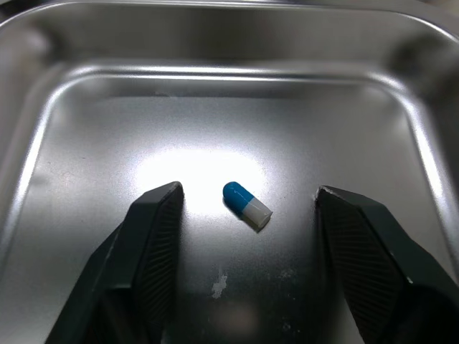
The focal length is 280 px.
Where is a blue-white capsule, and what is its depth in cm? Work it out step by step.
Position in the image: (247, 203)
Edges: (223, 187), (266, 222)
Apparent size = √((266 - 223)² + (222 - 187)²) = 55 px
Physical size ≈ 2.0 cm
Depth = focal length × physical size / apparent size = 280 × 2.0 / 55 = 10.2 cm
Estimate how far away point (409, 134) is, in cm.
12.0
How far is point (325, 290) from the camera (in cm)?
9.3
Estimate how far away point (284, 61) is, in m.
0.13
